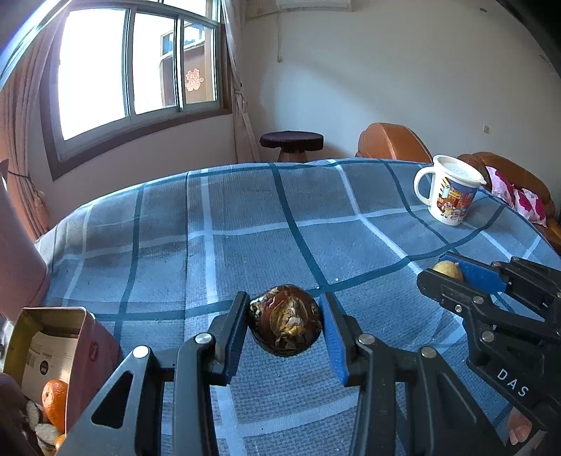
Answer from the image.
The estimated distance from the tan fruit at (447, 270) to the blue checked tablecloth at (245, 228) is 0.22m.
The picture puts the blue checked tablecloth at (245, 228) at a depth of 0.26m.
The distance between the lens and point (320, 279) is 0.21m.
